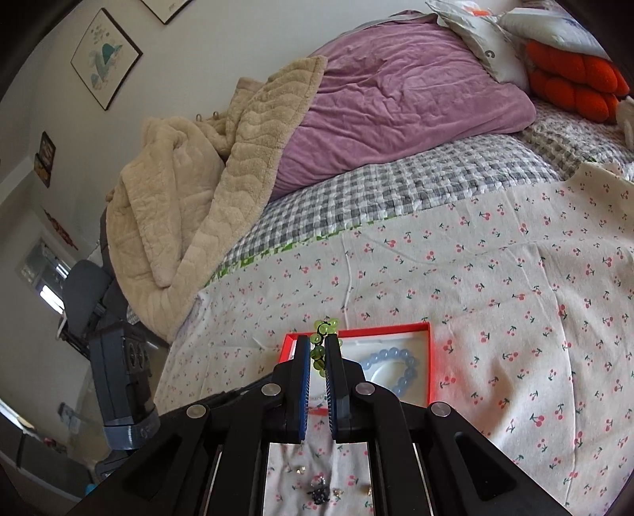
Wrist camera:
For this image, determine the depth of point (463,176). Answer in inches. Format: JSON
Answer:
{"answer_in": 13.5}
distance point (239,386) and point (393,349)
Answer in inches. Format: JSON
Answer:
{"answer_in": 10.0}
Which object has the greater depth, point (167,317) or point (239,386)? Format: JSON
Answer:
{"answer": "point (167,317)"}
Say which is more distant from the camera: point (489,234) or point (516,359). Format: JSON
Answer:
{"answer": "point (489,234)"}
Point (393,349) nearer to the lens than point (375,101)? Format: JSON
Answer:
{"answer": true}
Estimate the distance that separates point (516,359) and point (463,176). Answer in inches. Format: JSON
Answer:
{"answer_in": 12.2}
